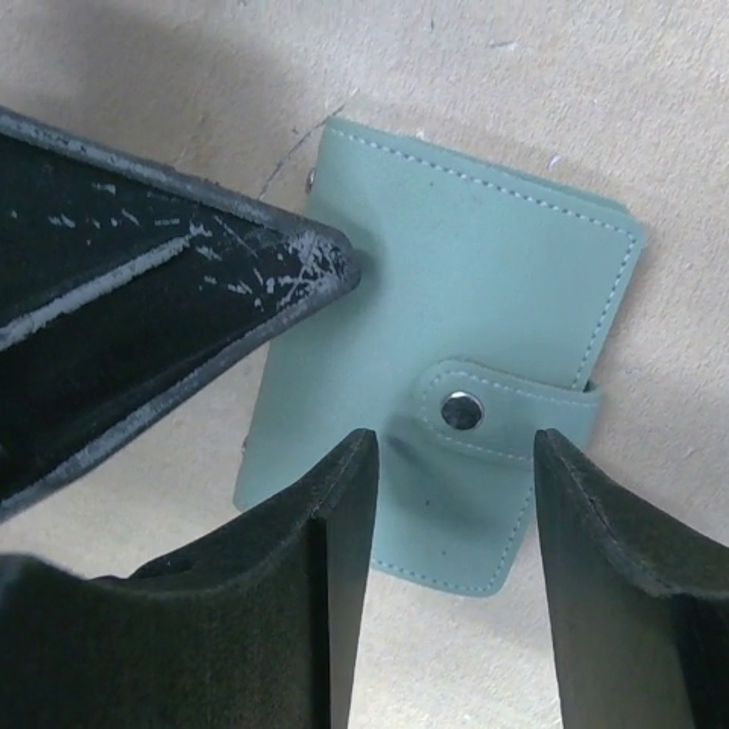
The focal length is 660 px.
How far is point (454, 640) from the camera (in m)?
0.195
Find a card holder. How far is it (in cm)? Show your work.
Location: (447, 357)
Endpoints: (380, 568), (489, 165)
Size in pixels = √((489 − 380)² + (568 − 165)²) = 417 px
Actual size ≈ 10.7 cm
Distance from the camera = focal length × actual size ÷ size in pixels = 660 × 10.7 ÷ 417 = 16.9 cm
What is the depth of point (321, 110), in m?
0.160
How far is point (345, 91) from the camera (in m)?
0.158
